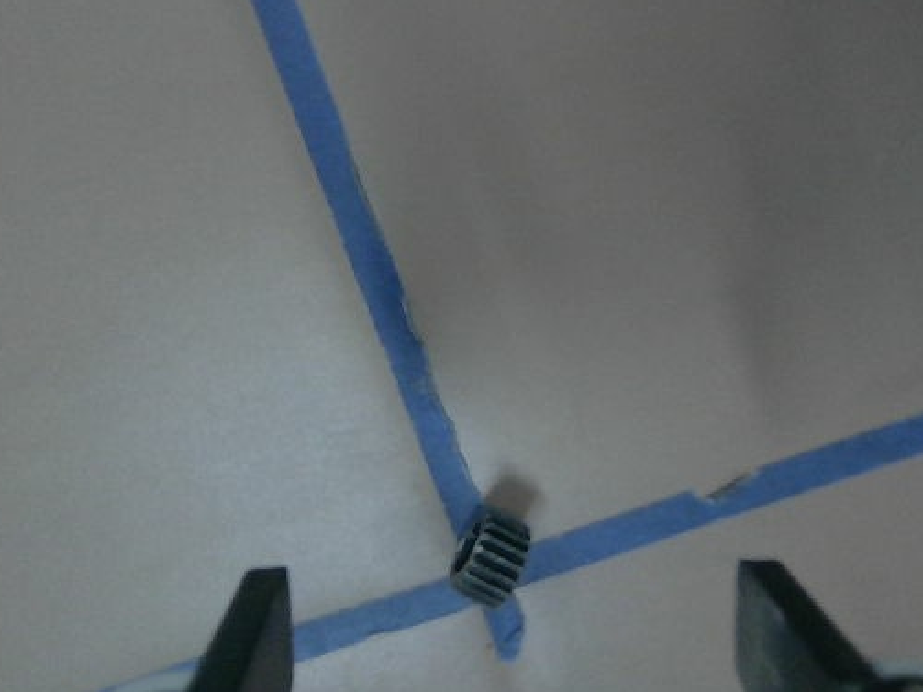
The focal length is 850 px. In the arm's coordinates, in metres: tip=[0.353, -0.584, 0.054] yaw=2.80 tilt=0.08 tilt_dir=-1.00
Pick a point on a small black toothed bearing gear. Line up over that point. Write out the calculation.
Small black toothed bearing gear: pixel (492, 549)
Going straight down, the gripper lands at: (507, 503)
Error right in the image ≈ -0.003 m
Error up in the image ≈ -0.010 m
Image right, in the arm's axes = (cos(yaw), sin(yaw)) = (cos(2.80), sin(2.80)) = (-0.942, 0.335)
Image up, in the arm's axes = (-sin(yaw), cos(yaw)) = (-0.335, -0.942)
Move = error right × image right + error up × image up = -0.003 × (-0.942, 0.335) + (-0.010) × (-0.335, -0.942) = (0.006, 0.008) m
New position = tip + move = (0.353, -0.584) + (0.006, 0.008) = (0.359, -0.576) m
Length of the move = √(0.006² + 0.008²) = 0.010 m
Lined up before the move (within 0.02 m)? 0.010 < 0.02, so yes
